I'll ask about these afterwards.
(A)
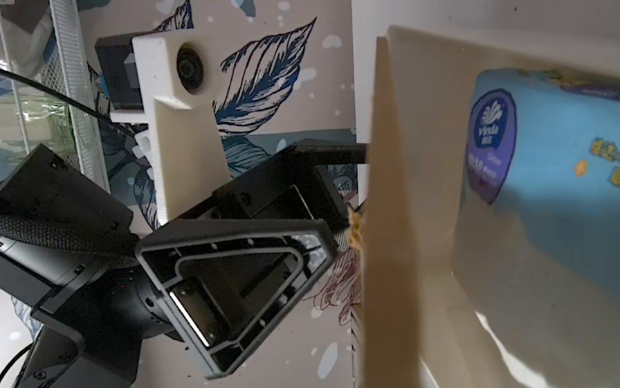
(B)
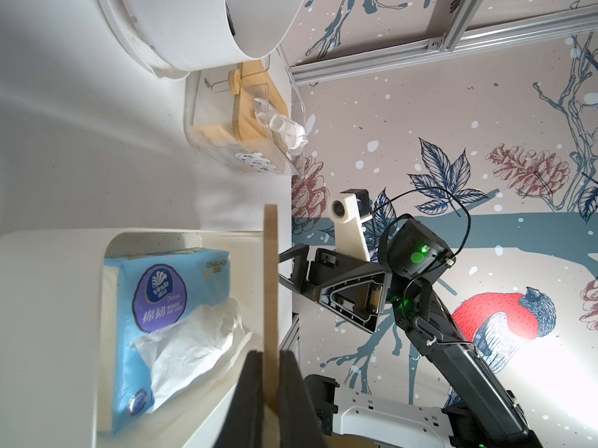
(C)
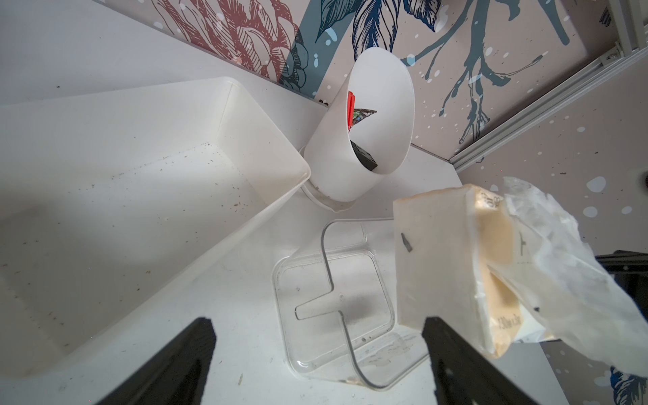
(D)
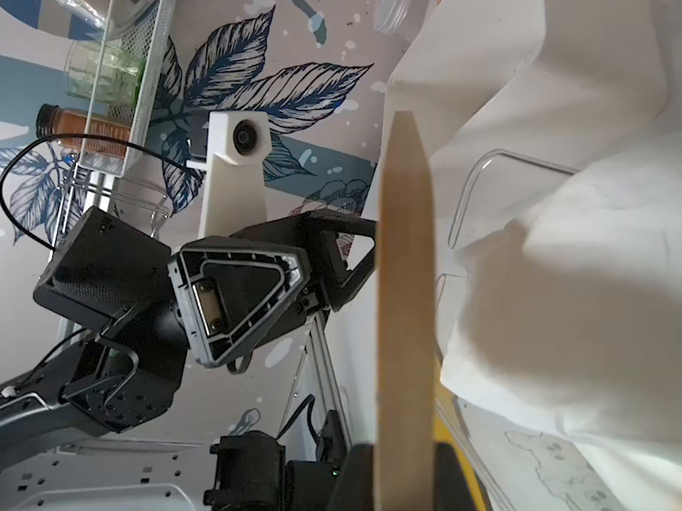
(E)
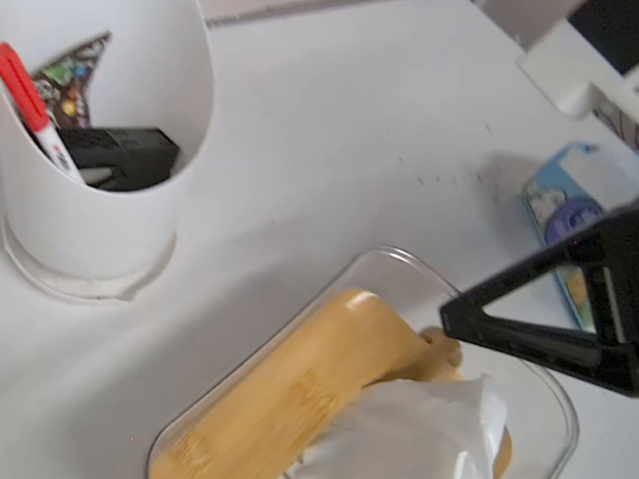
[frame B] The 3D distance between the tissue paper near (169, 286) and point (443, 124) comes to 0.791 meters.
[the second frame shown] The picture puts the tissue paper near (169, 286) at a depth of 0.177 meters.
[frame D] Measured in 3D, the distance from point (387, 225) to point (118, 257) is 0.291 meters.
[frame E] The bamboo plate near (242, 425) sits 0.232 meters from the camera.
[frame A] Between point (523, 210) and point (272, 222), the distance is 0.091 meters.
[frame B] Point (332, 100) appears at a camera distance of 0.796 meters.
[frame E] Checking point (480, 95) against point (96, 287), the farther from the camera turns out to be point (480, 95).
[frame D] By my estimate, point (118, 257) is 0.324 meters from the camera.
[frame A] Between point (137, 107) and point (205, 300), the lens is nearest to point (205, 300).
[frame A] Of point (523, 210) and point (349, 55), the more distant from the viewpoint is point (349, 55).
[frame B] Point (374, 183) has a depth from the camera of 0.779 meters.
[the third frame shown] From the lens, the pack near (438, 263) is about 0.140 meters away.
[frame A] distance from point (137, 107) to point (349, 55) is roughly 0.495 meters
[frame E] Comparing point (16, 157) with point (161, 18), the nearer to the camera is point (16, 157).
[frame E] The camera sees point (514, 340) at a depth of 0.262 meters.
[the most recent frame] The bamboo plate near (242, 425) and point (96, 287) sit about 0.140 meters from each other.
